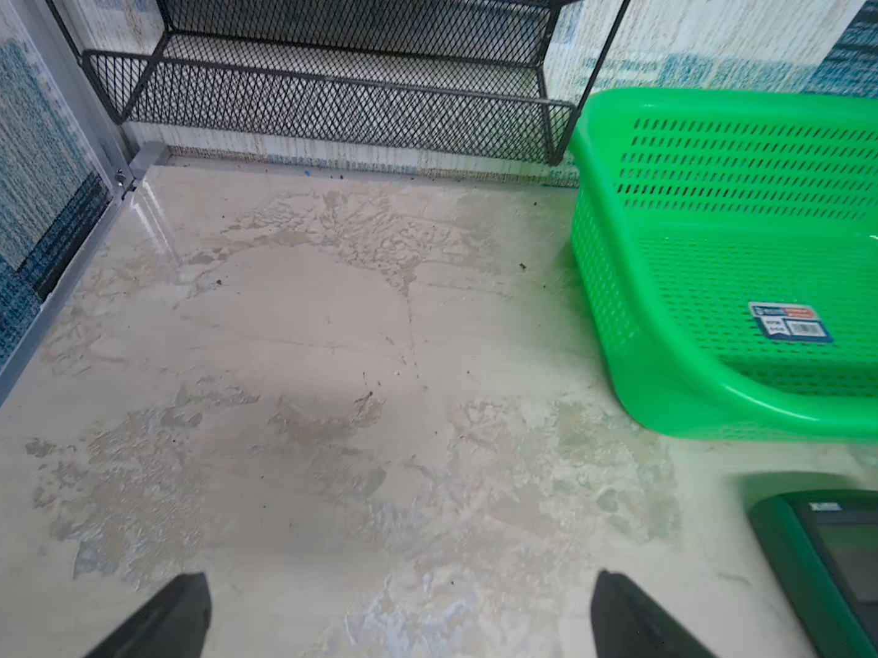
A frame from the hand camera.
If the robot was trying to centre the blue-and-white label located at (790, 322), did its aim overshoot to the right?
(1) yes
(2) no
(2) no
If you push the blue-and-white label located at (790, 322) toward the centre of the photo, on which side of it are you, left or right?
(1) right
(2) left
(1) right
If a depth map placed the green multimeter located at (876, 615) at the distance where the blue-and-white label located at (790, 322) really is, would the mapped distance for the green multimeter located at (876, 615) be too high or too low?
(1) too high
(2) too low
(1) too high
